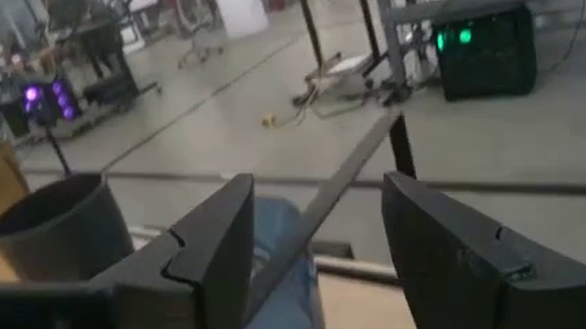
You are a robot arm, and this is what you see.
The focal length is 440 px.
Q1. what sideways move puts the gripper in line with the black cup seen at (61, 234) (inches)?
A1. left by 5.6 inches

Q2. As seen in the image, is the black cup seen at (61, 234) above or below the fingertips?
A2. below

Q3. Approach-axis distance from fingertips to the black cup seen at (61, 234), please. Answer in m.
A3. about 0.130 meters

